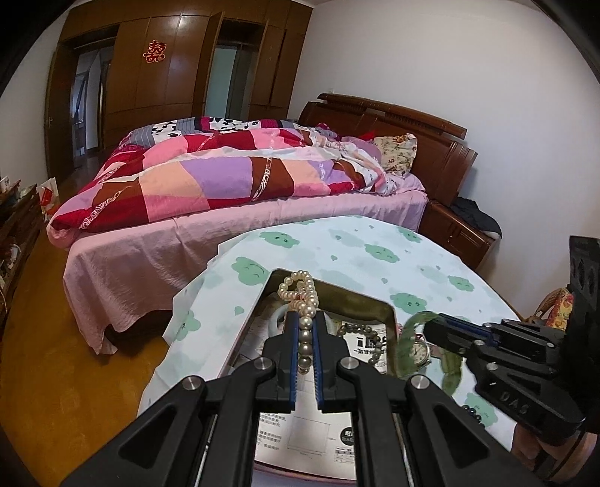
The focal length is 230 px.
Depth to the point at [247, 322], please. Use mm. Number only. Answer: 191
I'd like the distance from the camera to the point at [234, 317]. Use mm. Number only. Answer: 241
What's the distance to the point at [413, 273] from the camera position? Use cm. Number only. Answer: 39
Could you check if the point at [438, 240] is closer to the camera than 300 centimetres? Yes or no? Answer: yes
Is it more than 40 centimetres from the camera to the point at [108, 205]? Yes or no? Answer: yes
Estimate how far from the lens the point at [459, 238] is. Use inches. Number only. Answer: 49
